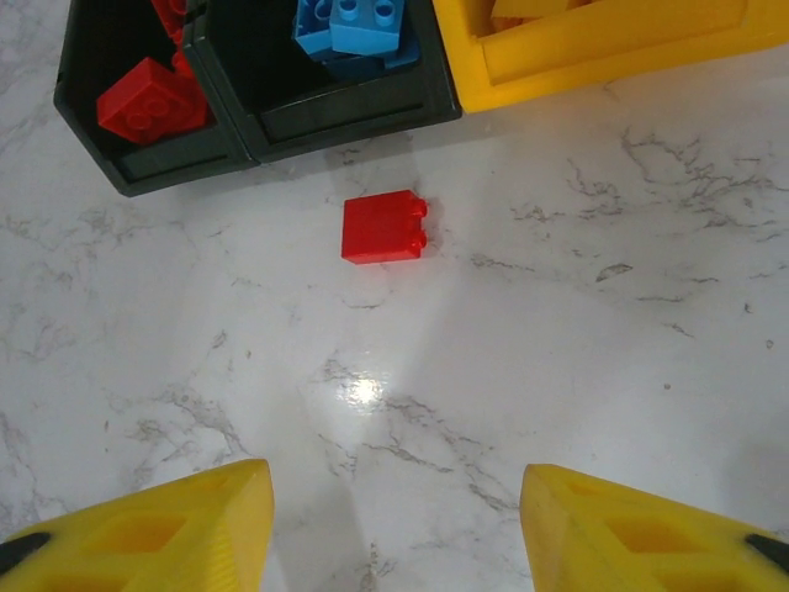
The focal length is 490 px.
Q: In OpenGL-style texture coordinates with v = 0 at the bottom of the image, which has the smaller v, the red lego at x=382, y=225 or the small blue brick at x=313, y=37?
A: the red lego
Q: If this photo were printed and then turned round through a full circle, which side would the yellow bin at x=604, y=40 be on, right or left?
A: right
